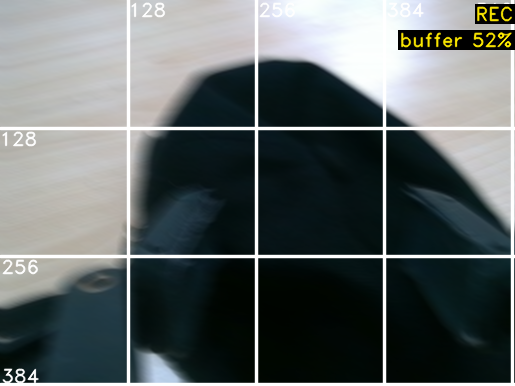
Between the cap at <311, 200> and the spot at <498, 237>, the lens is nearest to the spot at <498, 237>.
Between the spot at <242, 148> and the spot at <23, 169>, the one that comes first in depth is the spot at <242, 148>.
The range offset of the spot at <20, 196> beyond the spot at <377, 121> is 5 centimetres.
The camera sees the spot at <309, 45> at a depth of 30 centimetres.
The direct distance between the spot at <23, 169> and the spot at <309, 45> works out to 24 centimetres.
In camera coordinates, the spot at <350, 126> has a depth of 19 centimetres.
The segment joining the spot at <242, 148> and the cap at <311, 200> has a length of 4 centimetres.
